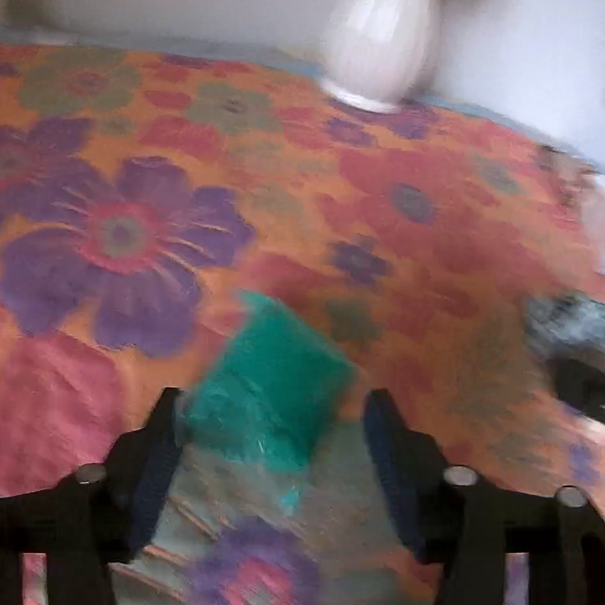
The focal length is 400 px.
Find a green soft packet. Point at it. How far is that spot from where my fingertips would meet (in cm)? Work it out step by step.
Where the fingertips would meet: pixel (271, 398), depth ~ 13.1 cm
Green soft packet: pixel (270, 387), depth ~ 11.5 cm
Ahead = object depth - fingertip depth = 11.5 - 13.1 = -1.6 cm
Right of the fingertips ~ 0.0 cm
Down from the fingertips ~ -0.7 cm
Straight-line distance = sqrt(ahead**2 + right**2 + down**2) = sqrt((-1.6)**2 + 0.0**2 + (-0.7)**2) = 1.7 cm
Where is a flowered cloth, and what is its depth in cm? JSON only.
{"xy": [29, 327], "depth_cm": 12.7}
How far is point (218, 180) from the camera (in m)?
0.196
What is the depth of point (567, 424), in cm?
14.9
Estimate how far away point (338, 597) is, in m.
0.095
